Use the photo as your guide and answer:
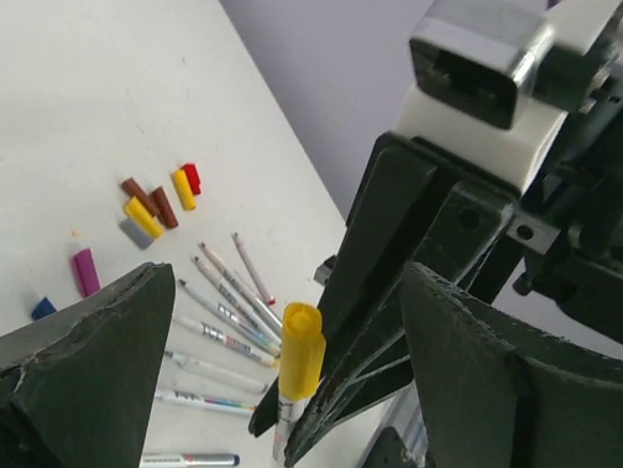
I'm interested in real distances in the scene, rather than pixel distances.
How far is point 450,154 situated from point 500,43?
1.94 inches

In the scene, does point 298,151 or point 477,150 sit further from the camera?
point 298,151

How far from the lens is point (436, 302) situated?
11.5 cm

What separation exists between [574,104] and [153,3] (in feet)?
1.871

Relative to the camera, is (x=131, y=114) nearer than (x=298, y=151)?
Yes

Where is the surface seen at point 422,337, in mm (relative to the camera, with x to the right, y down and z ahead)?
(28, 27, 128)

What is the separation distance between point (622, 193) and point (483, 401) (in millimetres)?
201

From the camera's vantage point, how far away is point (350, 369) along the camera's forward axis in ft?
0.601

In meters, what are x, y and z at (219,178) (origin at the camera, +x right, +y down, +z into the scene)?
(-0.105, -0.063, 0.545)

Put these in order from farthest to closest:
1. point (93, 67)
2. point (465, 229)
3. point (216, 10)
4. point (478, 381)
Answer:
point (216, 10)
point (93, 67)
point (465, 229)
point (478, 381)

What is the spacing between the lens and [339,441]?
1.695 ft

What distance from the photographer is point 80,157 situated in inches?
16.08

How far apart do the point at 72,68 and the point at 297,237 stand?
0.316 m

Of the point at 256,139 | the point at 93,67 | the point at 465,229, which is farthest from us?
the point at 256,139

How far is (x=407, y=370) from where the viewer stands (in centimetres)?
22.5

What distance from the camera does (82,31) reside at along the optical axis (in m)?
0.473

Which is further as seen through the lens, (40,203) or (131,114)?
(131,114)

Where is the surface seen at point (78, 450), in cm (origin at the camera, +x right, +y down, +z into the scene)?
(-4.1, 3.8, 8.5)

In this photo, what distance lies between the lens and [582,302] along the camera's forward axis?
0.258 metres

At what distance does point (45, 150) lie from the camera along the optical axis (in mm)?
384

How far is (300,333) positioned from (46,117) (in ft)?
1.187

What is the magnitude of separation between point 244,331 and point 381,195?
0.311 metres

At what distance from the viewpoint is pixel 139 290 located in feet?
0.379
